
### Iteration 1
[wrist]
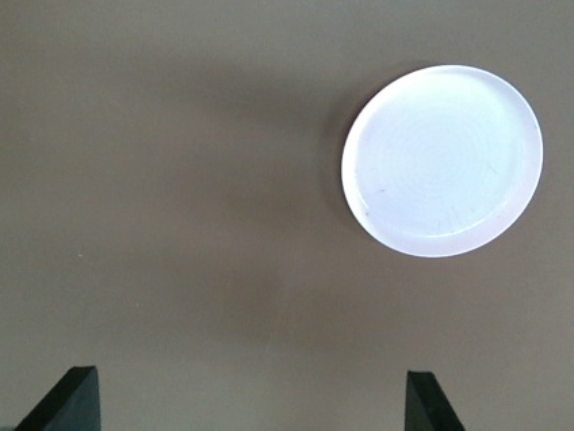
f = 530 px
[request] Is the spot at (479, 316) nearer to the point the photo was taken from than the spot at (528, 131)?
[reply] No
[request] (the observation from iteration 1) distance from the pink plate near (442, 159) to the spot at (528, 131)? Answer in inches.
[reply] Roughly 3.2 inches in a straight line.
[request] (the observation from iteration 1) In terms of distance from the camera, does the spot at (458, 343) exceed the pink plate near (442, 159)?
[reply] Yes

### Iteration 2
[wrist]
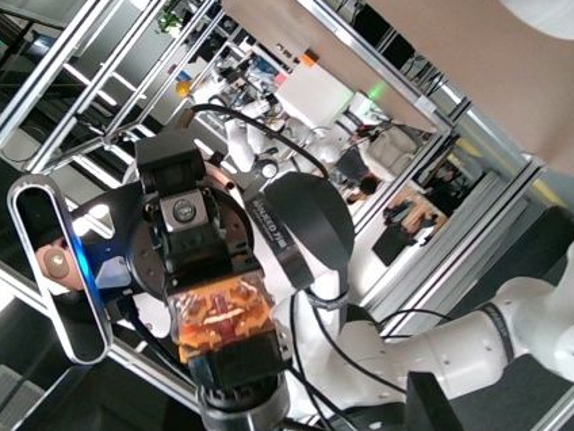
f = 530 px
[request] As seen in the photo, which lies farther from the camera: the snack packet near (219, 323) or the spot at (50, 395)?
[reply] The snack packet near (219, 323) is deeper.

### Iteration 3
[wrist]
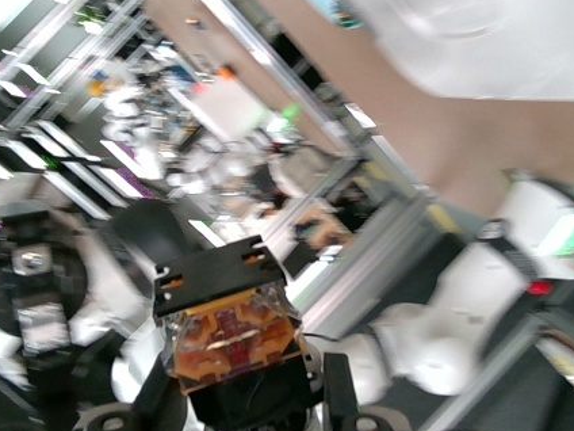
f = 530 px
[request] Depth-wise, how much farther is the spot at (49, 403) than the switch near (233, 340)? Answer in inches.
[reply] Depth difference is 7.3 inches.

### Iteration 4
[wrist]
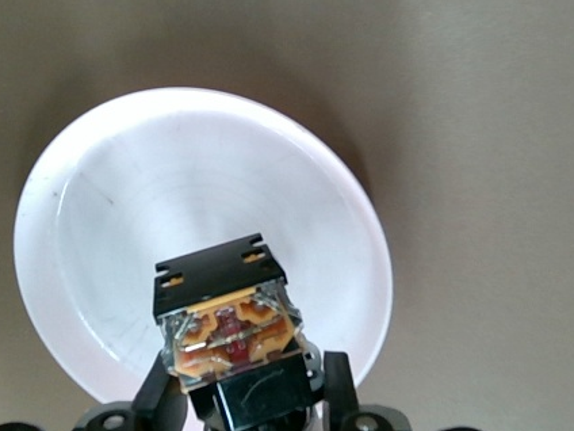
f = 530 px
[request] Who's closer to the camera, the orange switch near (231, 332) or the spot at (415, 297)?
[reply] Closer: the orange switch near (231, 332)
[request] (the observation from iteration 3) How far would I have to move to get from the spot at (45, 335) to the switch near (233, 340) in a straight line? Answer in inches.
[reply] Roughly 9.2 inches.
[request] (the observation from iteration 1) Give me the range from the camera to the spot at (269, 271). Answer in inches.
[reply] 21.5 inches from the camera.
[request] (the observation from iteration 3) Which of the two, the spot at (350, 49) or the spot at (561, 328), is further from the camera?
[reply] I'd go with the spot at (561, 328).
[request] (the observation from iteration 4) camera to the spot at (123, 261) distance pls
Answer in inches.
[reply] It's roughly 10.6 inches from the lens.
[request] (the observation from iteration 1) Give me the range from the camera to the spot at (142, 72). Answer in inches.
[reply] 18.5 inches.
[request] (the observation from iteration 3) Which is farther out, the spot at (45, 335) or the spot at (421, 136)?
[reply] I think the spot at (421, 136).
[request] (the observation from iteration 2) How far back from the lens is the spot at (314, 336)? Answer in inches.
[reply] Close to 26.5 inches.
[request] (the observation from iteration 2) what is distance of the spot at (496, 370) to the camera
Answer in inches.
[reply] It's 32.3 inches away.
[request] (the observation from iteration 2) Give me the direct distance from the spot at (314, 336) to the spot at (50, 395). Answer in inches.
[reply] Looks like 22.0 inches.
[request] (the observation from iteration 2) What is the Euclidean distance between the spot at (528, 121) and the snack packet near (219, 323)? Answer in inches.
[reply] Approximately 47.2 inches.
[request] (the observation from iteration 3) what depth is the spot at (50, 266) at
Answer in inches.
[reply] The depth is 12.9 inches.
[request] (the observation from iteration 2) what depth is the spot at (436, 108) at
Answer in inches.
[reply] Looks like 86.3 inches.
